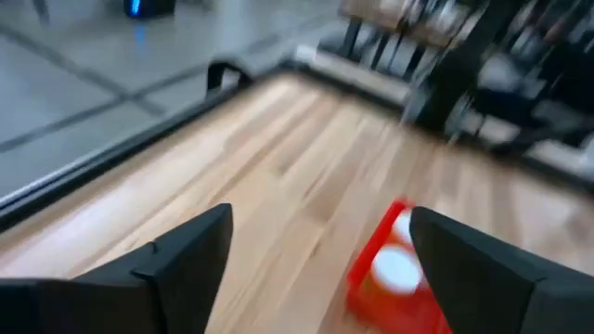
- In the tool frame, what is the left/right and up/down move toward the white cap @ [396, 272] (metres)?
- You'd move 0.081 metres right and 0.130 metres down.
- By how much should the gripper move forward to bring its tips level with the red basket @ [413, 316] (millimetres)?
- About 136 millimetres along the axis.
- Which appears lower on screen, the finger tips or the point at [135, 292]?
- In the frame, the point at [135, 292] appears lower than the finger tips.
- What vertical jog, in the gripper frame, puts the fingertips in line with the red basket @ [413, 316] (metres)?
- Shift 0.187 metres down.
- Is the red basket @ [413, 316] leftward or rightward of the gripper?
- Hmm, right.
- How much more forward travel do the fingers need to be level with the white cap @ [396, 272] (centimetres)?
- About 13.4 centimetres.
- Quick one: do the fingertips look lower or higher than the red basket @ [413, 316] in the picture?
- In the picture, the fingertips appear higher than the red basket @ [413, 316].
